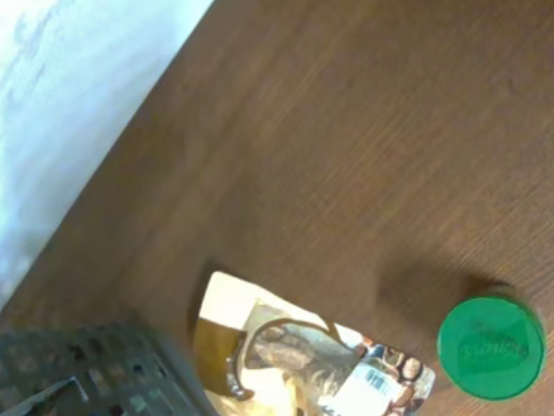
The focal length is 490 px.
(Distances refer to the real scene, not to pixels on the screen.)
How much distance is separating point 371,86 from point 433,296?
0.618ft

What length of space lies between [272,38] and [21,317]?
45.8cm

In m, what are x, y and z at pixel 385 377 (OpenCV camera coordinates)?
(0.089, 0.139, 0.385)

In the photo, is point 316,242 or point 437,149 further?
point 316,242

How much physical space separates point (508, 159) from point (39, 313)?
0.556 m

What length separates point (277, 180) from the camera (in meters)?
0.465

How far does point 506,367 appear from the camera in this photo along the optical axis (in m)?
0.281

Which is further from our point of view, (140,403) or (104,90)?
(104,90)

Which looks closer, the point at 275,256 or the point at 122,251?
the point at 275,256

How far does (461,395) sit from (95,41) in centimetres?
44.1

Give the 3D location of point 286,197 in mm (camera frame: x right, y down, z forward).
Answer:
(10, -9, 460)

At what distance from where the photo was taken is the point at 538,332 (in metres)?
0.274

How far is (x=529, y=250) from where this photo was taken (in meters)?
0.349

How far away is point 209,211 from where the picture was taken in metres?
0.503

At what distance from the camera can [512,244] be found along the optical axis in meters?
0.356

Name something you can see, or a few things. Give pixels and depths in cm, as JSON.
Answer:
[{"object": "crumpled printed pouch", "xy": [319, 380], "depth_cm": 39.0}, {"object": "green lid", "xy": [491, 346], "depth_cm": 28.6}]

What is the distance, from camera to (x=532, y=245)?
0.348 meters

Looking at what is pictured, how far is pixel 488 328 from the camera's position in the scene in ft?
0.943
